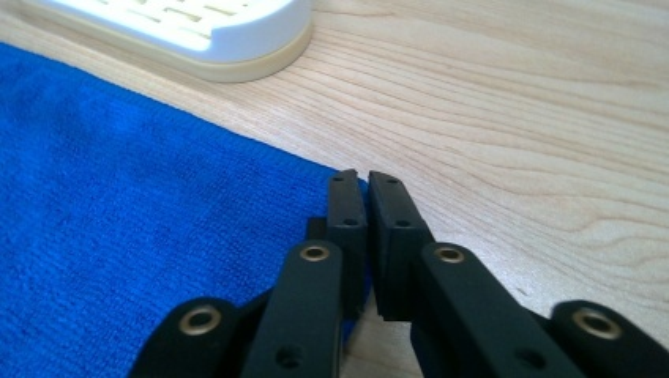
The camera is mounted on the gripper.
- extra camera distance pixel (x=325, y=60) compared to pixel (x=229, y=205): 3.4 centimetres.
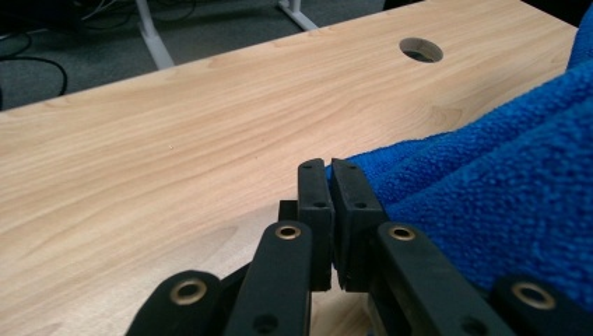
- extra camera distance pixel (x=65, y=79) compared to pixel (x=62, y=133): 95.0 centimetres.
